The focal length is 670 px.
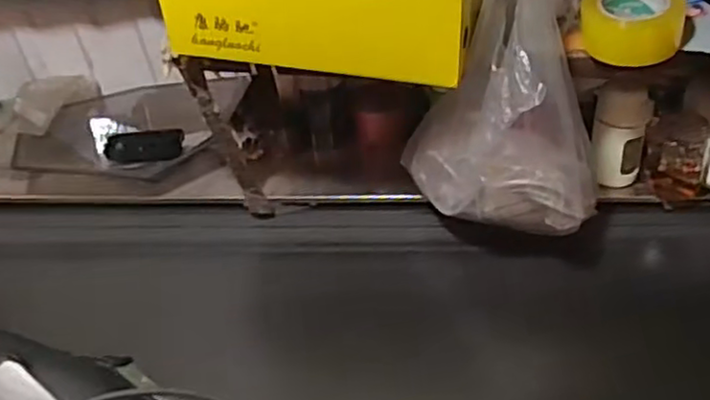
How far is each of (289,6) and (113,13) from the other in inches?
19.65

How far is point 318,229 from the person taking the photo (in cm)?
100.6

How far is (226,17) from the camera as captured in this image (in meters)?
0.748

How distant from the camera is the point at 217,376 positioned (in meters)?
0.892

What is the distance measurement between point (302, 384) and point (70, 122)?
1.869 ft

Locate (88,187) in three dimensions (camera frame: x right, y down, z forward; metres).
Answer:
(-0.390, -0.024, 1.100)

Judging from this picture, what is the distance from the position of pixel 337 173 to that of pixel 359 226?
6.00 inches

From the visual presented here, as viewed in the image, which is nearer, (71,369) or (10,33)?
(71,369)

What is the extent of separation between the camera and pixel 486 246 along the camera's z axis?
923mm

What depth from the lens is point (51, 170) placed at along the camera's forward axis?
108.5 cm

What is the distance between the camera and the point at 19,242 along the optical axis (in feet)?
3.676

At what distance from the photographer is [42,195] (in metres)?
1.110

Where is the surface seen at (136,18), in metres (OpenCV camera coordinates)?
(-0.335, -0.290, 1.117)

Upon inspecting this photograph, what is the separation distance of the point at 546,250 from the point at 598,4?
1.090 feet

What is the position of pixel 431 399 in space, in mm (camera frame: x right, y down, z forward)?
(99, 240, 835)

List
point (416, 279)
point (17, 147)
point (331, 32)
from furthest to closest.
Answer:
point (17, 147) > point (416, 279) > point (331, 32)

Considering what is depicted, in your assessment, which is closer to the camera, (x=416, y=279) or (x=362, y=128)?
(x=416, y=279)

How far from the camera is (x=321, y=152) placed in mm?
1114

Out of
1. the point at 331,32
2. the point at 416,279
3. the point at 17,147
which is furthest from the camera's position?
the point at 17,147

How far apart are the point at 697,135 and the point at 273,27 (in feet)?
1.943

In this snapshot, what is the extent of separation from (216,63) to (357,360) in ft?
1.329

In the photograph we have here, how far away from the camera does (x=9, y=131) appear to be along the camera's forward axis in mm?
1088
